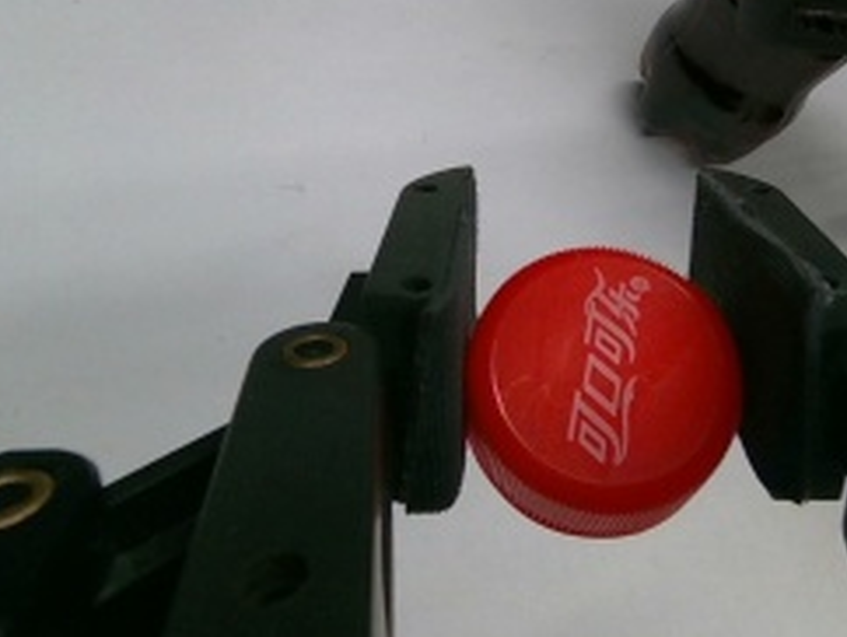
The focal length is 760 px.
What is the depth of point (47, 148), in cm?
19.8
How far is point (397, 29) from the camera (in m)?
0.267
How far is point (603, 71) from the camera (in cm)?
30.4
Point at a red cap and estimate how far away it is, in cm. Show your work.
Pixel: (603, 390)
Edge pixels: (603, 250), (603, 537)
Span in pixels = 537 - 250 = 287 px
Physical span ≈ 3.2 cm
Distance = focal length · physical span / span in pixels = 760 · 3.2 / 287 = 8.5 cm
